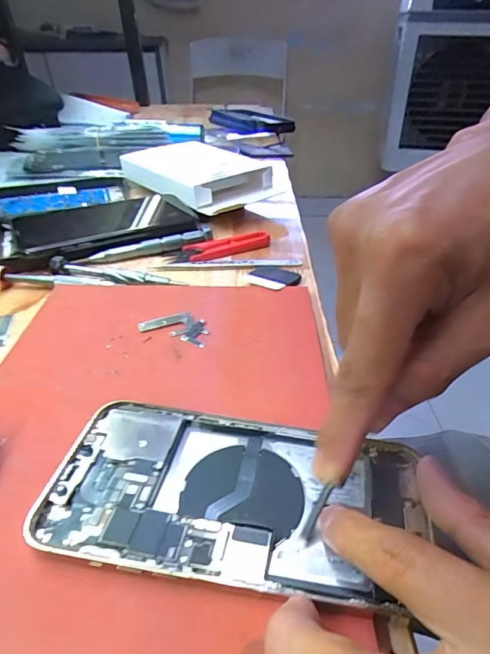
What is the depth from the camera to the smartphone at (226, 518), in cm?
18.2
